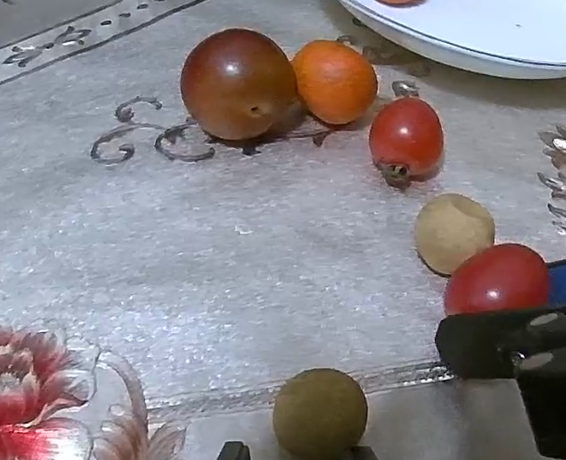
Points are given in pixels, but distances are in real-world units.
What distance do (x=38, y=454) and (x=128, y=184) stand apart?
0.339ft

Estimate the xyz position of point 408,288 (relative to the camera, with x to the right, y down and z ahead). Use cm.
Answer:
(4.1, 1.9, 20.2)

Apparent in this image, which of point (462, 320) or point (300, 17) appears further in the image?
point (300, 17)

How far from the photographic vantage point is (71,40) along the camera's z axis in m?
0.282

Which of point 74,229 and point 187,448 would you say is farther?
point 74,229

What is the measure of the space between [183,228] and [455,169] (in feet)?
0.347

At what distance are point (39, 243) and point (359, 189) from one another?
0.379ft

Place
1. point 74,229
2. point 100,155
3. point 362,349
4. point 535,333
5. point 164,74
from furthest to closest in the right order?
1. point 164,74
2. point 100,155
3. point 74,229
4. point 362,349
5. point 535,333

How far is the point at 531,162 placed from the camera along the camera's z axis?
24.1 centimetres

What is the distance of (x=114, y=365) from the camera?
0.588ft

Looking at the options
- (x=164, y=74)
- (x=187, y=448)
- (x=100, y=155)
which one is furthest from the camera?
(x=164, y=74)

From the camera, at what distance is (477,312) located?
16.4 centimetres

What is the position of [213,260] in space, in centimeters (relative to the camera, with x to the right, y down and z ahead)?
(-2.3, 1.0, 20.5)

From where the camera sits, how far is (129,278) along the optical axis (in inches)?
7.85

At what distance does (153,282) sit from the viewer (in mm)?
199

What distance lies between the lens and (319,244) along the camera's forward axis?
0.694 ft

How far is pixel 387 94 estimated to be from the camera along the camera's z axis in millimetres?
264

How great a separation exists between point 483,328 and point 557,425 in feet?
0.183

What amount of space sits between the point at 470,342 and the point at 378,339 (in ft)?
0.107

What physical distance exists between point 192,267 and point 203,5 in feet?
0.528

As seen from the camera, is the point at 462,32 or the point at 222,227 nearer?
the point at 222,227

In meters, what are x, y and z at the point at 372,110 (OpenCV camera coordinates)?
(0.037, -0.050, 0.258)

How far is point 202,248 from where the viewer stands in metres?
0.208
